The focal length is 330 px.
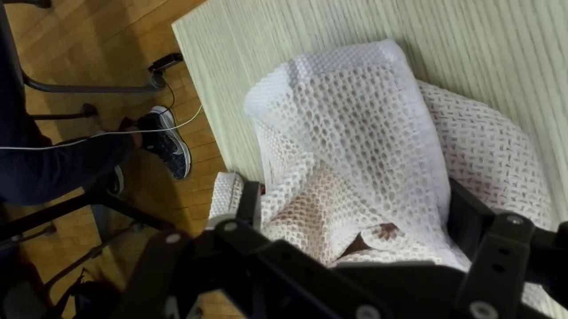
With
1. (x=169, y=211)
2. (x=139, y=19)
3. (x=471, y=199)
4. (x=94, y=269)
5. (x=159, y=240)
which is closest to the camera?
(x=159, y=240)

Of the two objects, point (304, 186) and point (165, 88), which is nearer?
point (304, 186)

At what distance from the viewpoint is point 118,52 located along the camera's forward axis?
138.8 cm

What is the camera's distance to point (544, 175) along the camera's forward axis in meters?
0.185

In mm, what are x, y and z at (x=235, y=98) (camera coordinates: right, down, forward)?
(-41, -50, 262)

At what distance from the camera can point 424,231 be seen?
0.486ft

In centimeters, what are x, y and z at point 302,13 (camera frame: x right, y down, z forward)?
(1.1, -10.0, 22.2)

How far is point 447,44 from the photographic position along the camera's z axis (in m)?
0.190

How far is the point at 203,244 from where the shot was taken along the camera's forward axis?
11.4 centimetres

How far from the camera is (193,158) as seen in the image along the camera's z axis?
1.373 m

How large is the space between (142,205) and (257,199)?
164.9 cm

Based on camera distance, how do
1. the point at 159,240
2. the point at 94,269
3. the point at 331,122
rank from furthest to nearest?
the point at 94,269
the point at 331,122
the point at 159,240

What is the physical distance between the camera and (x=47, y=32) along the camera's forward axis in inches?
62.61

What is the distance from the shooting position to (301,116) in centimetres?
16.6

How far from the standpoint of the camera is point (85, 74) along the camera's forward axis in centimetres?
153.3

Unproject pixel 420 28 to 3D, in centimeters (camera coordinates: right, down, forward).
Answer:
(8.0, -7.8, 19.4)

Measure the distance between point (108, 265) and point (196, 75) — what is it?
6.717 feet

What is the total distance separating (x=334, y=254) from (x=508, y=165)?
107 mm

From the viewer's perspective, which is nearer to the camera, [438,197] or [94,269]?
[438,197]

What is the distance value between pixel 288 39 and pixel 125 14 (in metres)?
1.361

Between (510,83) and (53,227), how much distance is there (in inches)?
101.97

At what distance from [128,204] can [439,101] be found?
1752mm

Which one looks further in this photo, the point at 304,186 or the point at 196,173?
the point at 196,173
